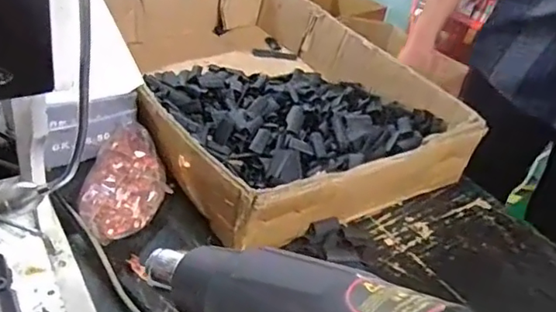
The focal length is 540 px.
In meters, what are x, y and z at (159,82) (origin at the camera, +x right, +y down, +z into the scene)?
(-0.185, -0.114, 0.824)

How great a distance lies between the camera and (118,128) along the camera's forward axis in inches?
27.79

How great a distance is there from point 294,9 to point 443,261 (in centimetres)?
52.6

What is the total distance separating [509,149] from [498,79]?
208 millimetres

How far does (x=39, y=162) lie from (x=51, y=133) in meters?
0.152

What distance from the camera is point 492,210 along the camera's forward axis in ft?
2.620

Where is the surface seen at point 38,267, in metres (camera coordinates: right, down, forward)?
(-0.236, 0.110, 0.504)

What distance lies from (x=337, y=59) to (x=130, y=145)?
405mm

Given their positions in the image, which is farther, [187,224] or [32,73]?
[187,224]

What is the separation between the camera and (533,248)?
75.9 cm

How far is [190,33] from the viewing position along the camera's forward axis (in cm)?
99.6

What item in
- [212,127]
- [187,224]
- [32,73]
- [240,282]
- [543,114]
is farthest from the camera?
[543,114]

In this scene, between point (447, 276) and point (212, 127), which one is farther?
point (212, 127)

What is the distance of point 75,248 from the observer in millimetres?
586

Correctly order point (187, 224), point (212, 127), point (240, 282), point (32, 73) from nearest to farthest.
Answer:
point (240, 282), point (32, 73), point (187, 224), point (212, 127)

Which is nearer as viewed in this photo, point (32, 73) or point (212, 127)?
point (32, 73)

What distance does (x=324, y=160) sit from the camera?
28.83 inches

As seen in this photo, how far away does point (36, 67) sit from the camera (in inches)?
13.08

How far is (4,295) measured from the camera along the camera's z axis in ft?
1.523

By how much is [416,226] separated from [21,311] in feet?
1.619

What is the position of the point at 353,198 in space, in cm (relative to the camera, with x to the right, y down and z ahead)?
(8.4, 5.0, 67.0)

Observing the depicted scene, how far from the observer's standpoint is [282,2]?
1.033m

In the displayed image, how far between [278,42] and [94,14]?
0.404 metres
